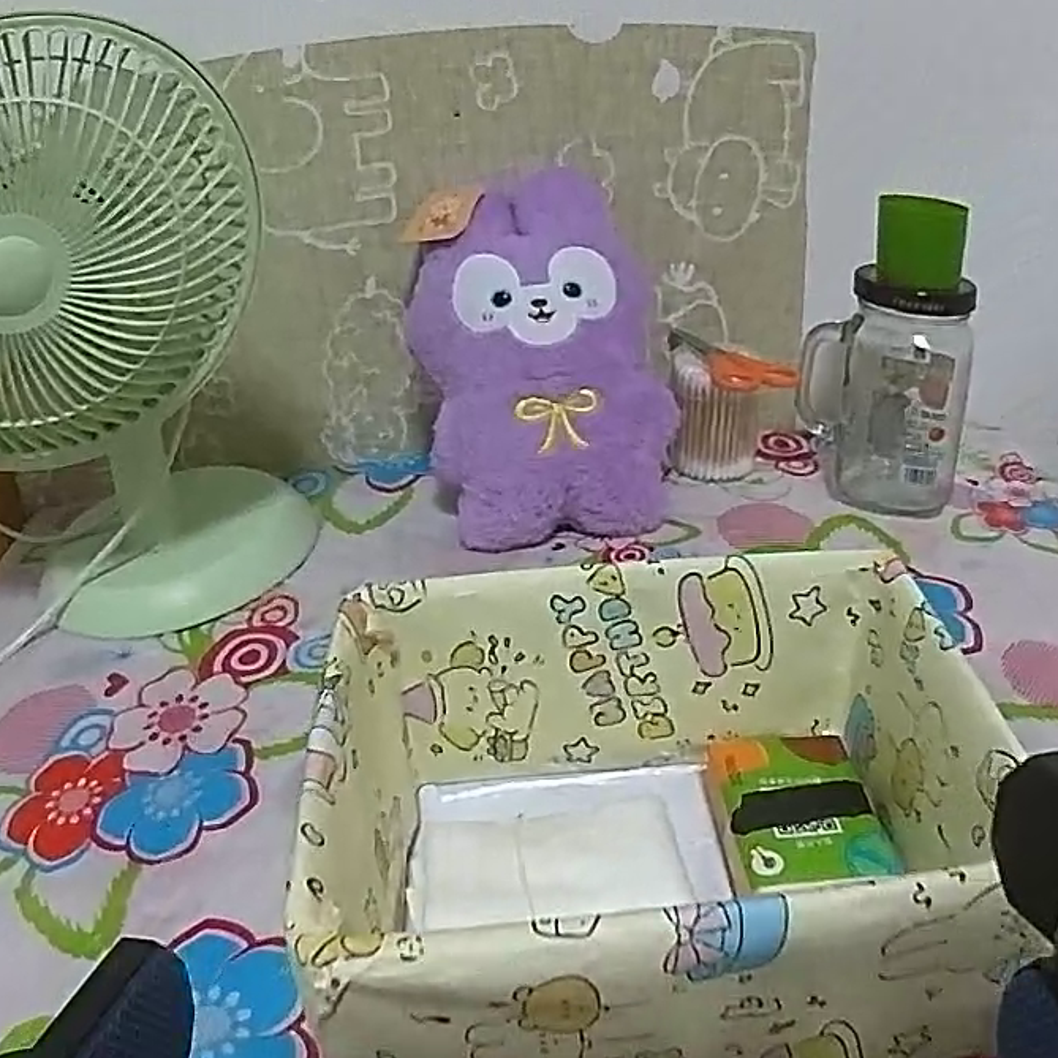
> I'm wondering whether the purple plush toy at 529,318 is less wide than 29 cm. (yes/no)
yes
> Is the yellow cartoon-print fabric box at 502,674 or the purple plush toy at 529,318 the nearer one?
the yellow cartoon-print fabric box
